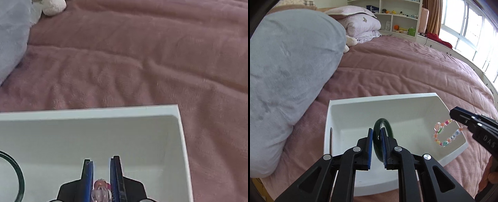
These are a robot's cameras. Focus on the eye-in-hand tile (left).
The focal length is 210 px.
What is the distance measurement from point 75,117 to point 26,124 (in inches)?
2.61

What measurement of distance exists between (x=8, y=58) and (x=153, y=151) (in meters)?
0.360

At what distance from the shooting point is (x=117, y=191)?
86mm

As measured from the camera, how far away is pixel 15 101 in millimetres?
406

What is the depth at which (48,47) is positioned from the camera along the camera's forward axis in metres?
0.523

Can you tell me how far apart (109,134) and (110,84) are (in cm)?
16.2

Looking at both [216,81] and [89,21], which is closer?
[216,81]

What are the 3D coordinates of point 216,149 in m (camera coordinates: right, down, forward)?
(0.131, 0.065, 0.270)

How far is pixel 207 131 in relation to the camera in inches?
11.45

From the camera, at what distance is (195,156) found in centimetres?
27.3

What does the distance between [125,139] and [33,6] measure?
0.651 metres

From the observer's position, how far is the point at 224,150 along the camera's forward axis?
265 millimetres

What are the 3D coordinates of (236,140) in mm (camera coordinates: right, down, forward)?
(161, 54, 267)

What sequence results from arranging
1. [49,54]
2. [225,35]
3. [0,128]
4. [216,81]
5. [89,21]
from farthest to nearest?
1. [89,21]
2. [49,54]
3. [225,35]
4. [216,81]
5. [0,128]

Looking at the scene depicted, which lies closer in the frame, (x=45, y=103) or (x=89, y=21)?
(x=45, y=103)

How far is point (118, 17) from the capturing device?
53.1cm

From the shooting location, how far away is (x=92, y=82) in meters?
0.402

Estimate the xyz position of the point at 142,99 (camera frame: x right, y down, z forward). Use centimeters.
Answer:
(3.1, -0.2, 35.4)

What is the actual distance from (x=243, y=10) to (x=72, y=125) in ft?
1.753

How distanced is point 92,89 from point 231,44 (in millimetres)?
301

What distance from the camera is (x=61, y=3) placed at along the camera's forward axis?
2.096ft

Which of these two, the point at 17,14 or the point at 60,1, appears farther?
the point at 60,1

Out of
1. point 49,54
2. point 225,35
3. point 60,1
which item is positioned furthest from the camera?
point 60,1
